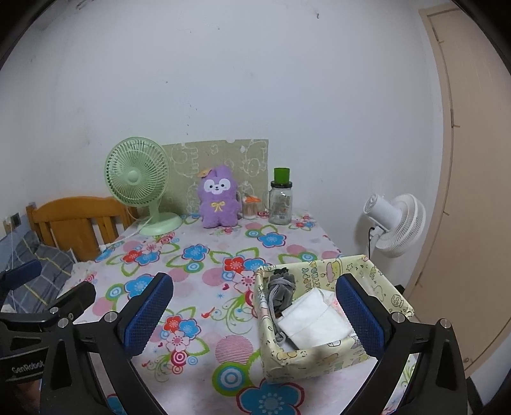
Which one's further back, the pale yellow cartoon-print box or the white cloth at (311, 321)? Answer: The white cloth sits farther back.
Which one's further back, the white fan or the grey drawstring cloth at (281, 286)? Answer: The white fan sits farther back.
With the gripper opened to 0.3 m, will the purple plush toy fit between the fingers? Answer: Yes
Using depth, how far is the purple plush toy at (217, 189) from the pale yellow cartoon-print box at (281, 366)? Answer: Roughly 0.573 m.
